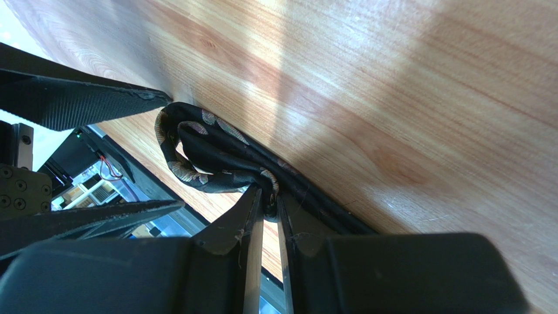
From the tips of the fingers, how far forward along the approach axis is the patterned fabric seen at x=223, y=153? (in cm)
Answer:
Measured along the approach axis, the fingertips are short of the patterned fabric seen at x=223, y=153 by 1.1 cm.
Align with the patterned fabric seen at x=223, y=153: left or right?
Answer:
To reach the patterned fabric seen at x=223, y=153, the hand has to go left.
